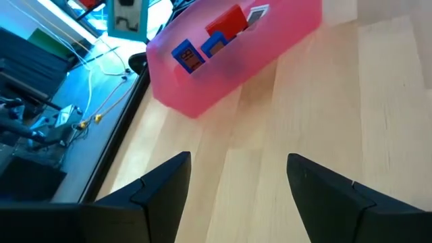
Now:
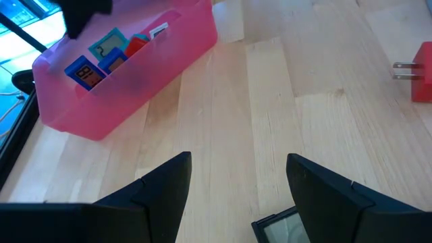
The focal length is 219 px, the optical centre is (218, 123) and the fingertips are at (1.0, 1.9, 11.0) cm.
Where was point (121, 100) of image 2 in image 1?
[217, 82]
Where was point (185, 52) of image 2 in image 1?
[285, 37]
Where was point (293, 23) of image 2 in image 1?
out of view
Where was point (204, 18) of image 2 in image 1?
[308, 0]
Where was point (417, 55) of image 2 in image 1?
out of view
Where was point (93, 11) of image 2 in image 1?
out of view
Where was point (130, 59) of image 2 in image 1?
[229, 44]
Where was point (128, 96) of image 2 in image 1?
[223, 80]
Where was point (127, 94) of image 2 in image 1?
[224, 77]
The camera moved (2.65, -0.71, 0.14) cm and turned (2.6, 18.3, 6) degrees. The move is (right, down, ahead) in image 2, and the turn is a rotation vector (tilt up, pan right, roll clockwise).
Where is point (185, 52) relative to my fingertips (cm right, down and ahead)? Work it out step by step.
Same point in image 1: (285, 37)
Lens distortion: small
Without the rotation = (285, 37) rotated by (-2.6, -18.3, -6) degrees = (204, 49)
Shift in x = 204 − 185 = 19 px
Pixels from centre = 204 − 218 = -14 px
Depth = (focal length × move right − pixels from centre × move ahead) / shift = (219 × 2.65 − (-14) × 0.14) / 19 = (580.35 − (-1.96)) / 19 = 582.31 / 19 = 30.6 cm
Right of the camera = (x − centre x) × depth / focal length = (185 − 218) × 30.6 / 219 = -4.6 cm
Down from the camera = (y − centre y) × depth / focal length = (52 − 123) × 30.6 / 219 = -9.9 cm
Offset = (right, down, depth) − fingertips = (-4.6, -9.9, 30.6) − (1.0, 1.9, 11.0) = (-5.6, -11.8, 19.6) cm
If I closed now, would that point be between the fingertips? no
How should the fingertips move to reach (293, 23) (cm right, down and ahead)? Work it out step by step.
Same point in image 1: out of view, so can't triangulate
Depth by eye ≈ 28.3 cm
Right of the camera ≈ 9.9 cm
Down from the camera ≈ -13.1 cm
Offset = (right, down, depth) − fingertips = (9.9, -13.1, 28.3) − (1.0, 1.9, 11.0) = (8.9, -15.0, 17.3) cm
If I closed now, would that point be between the fingertips? no
